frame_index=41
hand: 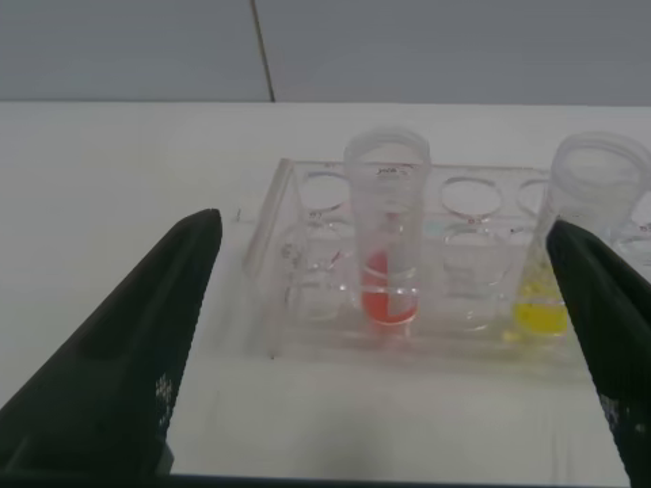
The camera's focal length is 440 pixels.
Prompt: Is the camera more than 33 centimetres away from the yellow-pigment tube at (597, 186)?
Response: No.

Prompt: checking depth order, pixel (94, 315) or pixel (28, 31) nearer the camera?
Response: Pixel (94, 315).

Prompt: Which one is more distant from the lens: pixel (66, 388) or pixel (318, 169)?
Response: Pixel (318, 169).

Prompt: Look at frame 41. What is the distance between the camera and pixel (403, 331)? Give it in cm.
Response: Around 24.6 centimetres.

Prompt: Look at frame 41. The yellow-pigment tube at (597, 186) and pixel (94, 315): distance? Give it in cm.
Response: Around 16.1 centimetres.

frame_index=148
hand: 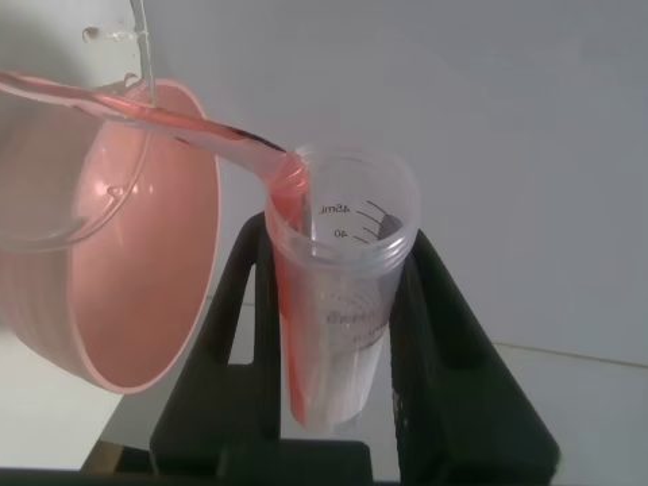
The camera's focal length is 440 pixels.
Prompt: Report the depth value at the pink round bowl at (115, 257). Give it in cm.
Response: Around 25.5 centimetres.

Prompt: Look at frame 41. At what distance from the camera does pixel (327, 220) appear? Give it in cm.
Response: Around 31.1 centimetres.

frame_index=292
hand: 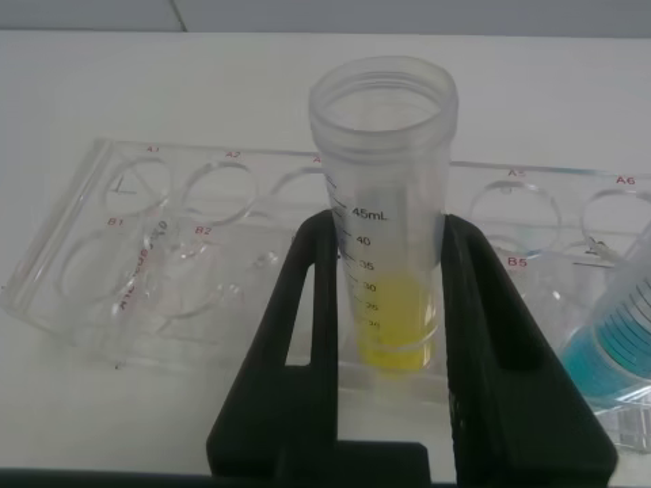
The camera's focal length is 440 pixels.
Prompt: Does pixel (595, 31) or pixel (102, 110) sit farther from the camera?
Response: Pixel (102, 110).

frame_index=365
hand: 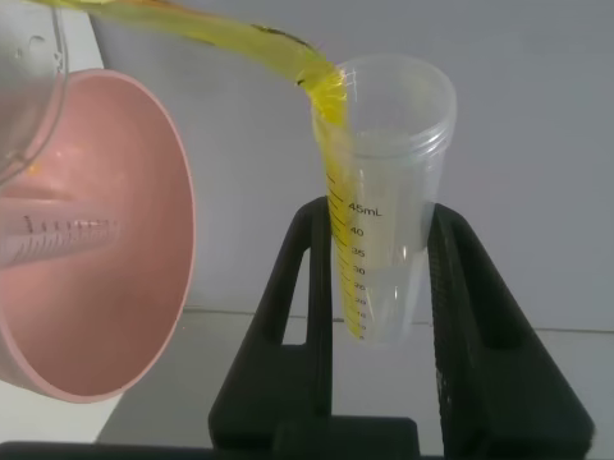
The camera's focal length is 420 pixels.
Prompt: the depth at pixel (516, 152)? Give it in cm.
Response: Around 29.3 centimetres.

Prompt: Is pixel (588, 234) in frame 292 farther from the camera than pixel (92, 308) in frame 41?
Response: No.

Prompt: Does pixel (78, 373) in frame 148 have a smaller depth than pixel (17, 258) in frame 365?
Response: Yes.

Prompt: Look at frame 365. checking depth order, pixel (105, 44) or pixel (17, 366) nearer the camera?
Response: Pixel (17, 366).

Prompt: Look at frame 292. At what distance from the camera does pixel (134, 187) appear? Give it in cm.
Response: Around 28.4 centimetres.

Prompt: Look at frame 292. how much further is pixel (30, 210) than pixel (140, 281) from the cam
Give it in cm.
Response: Around 4.0 centimetres.

